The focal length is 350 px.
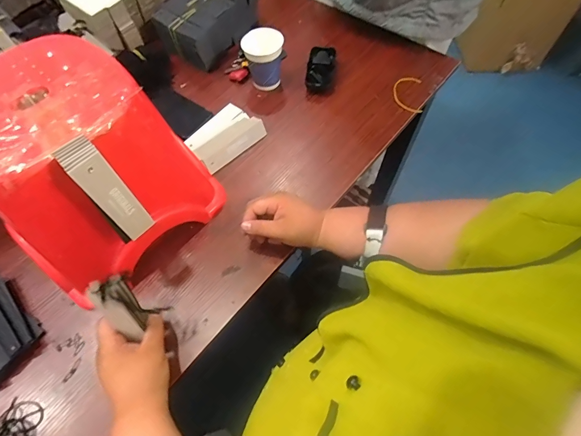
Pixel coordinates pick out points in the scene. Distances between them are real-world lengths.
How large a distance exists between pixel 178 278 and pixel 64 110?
0.845 ft

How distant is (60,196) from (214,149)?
10.40 inches

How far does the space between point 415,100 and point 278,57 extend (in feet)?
0.888

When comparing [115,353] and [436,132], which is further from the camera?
[436,132]

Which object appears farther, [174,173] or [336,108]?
[336,108]

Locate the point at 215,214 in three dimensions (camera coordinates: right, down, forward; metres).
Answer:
(-0.120, -0.005, 0.557)

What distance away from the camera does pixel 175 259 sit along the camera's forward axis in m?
0.521

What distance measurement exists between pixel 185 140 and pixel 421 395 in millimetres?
552

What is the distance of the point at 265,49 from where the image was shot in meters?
0.626

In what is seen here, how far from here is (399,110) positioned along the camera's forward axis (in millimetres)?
651

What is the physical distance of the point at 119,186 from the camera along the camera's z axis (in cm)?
35.5

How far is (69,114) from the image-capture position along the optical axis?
1.184ft

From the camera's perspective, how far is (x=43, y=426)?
0.416 metres

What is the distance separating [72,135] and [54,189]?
0.058 metres

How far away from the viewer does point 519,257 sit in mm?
284

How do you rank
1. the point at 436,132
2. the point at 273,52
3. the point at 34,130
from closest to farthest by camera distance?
1. the point at 34,130
2. the point at 273,52
3. the point at 436,132

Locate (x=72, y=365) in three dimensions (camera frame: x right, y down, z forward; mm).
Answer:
(-280, 190, 451)

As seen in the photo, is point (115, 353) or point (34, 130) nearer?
point (34, 130)

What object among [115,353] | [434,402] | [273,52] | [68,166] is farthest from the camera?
[273,52]

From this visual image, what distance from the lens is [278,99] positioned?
2.253 feet

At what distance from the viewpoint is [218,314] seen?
0.480 meters

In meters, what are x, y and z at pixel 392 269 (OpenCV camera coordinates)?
(0.081, 0.041, 0.279)

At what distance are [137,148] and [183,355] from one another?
10.50 inches
